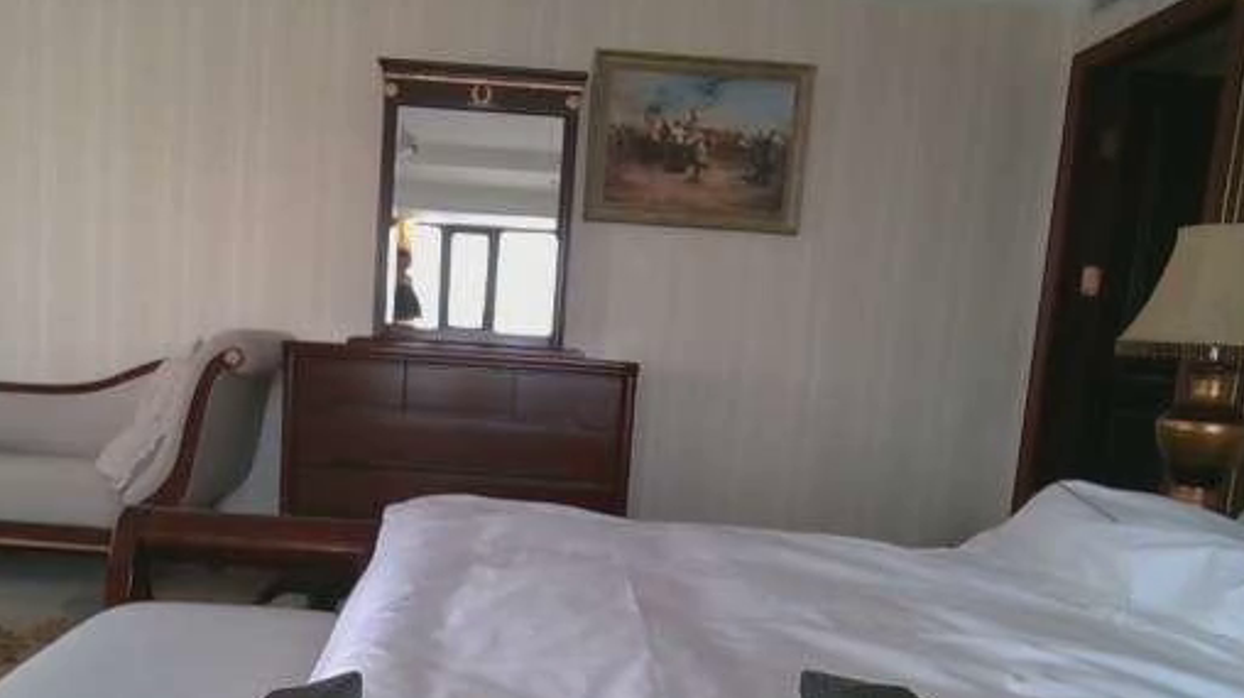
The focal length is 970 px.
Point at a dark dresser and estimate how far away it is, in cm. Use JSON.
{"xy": [388, 422], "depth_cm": 311.8}
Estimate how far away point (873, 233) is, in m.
3.552
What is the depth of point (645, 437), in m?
3.628
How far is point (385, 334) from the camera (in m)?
3.493
